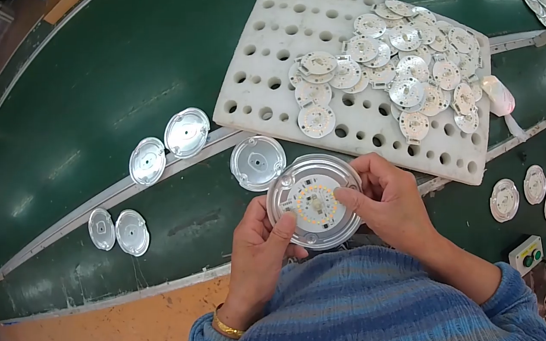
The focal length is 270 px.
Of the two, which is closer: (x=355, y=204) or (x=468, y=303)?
(x=468, y=303)

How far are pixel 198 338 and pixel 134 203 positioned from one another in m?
0.395

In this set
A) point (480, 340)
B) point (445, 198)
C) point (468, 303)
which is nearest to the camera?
point (480, 340)

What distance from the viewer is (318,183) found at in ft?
0.940

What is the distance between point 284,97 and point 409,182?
300 mm

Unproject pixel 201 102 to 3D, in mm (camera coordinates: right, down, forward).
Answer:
(-155, -142, 536)

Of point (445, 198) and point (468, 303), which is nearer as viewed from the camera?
point (468, 303)

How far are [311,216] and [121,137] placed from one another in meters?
0.526

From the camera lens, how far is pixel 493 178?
0.477 meters

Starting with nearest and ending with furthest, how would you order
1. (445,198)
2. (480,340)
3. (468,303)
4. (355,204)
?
1. (480,340)
2. (468,303)
3. (355,204)
4. (445,198)

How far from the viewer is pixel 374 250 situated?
0.326 meters

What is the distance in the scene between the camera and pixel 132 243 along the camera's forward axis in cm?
56.2

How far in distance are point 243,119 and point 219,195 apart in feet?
0.528

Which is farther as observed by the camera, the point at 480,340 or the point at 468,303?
the point at 468,303

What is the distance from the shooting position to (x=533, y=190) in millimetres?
450

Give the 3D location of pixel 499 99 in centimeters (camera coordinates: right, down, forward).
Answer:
(48.9, -16.5, 40.9)

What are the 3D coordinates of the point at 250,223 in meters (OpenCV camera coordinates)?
(-0.025, 0.056, 0.281)

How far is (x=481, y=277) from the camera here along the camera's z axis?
0.724 feet

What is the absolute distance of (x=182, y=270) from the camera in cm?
54.4

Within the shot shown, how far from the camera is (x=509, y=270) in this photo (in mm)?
217

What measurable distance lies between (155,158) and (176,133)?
0.239 feet

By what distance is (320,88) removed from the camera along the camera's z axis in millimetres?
459

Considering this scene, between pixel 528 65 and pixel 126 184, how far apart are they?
111.8 centimetres
